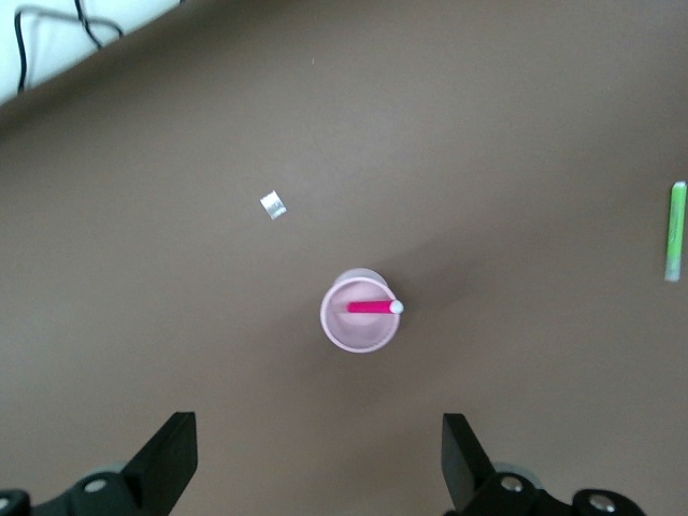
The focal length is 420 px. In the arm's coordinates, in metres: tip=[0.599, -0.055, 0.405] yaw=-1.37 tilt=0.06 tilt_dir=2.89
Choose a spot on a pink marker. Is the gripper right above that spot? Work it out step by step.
Pink marker: at (392, 305)
Spot straight below the gripper: (348, 264)
Gap right in the image ≈ 0.052 m
Gap up in the image ≈ -0.031 m
Image right, in the arm's axes = (cos(yaw), sin(yaw)) = (cos(-1.37), sin(-1.37)) = (0.199, -0.980)
Image up, in the arm's axes = (-sin(yaw), cos(yaw)) = (0.980, 0.199)
Move = gap right * image right + gap up * image up = 0.052 * (0.199, -0.980) + (-0.031) * (0.980, 0.199) = (-0.020, -0.057) m
Goal = tip + move = (0.599, -0.055) + (-0.020, -0.057) = (0.579, -0.112) m
Distance to move = sqrt((-0.020)^2 + (-0.057)^2) = 0.060 m
Lined up (within 0.02 m)? 0.060 >= 0.02, so no
